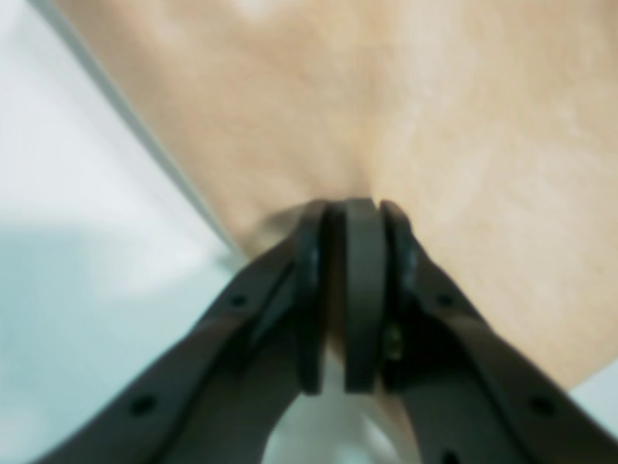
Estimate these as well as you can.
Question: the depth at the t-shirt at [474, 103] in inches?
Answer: About 5.0 inches

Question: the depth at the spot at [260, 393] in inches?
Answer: About 3.3 inches

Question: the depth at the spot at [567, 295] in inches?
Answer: About 4.7 inches

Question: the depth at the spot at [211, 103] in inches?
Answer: About 4.8 inches

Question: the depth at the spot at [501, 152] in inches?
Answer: About 5.0 inches

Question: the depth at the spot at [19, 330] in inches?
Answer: About 4.9 inches

